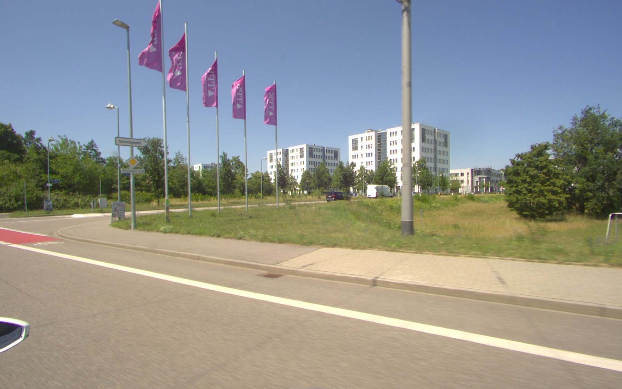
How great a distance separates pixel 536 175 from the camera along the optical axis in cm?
3517

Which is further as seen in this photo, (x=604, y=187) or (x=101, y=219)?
(x=604, y=187)

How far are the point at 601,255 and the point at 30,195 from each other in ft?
146

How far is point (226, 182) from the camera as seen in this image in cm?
4566

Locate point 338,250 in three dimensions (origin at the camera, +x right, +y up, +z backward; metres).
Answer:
(0.74, -1.30, -8.60)

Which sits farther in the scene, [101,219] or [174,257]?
[101,219]

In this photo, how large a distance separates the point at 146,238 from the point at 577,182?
46.3m

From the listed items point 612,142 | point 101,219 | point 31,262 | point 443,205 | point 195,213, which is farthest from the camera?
point 443,205

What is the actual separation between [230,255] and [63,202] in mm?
37782

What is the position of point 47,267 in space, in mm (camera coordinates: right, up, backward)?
(-5957, -1455, -7190)

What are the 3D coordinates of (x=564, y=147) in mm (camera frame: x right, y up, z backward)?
(32610, 6482, -41020)

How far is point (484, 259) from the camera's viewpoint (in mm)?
7056

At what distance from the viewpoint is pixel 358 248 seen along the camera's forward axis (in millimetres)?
8655

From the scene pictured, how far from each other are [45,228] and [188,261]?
13012 mm

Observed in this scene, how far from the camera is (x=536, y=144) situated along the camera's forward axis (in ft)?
118

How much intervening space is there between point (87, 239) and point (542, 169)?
138 feet

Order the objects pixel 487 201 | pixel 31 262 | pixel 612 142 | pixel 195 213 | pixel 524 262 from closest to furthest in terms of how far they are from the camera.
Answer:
pixel 524 262 < pixel 31 262 < pixel 195 213 < pixel 612 142 < pixel 487 201

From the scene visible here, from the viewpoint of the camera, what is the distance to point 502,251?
24.1 feet

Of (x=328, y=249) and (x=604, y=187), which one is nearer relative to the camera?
(x=328, y=249)

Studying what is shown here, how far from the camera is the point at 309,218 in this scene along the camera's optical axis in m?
19.5

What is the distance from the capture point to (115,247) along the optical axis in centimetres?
1021

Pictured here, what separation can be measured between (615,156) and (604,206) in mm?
5542

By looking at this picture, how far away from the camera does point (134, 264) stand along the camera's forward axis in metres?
7.58
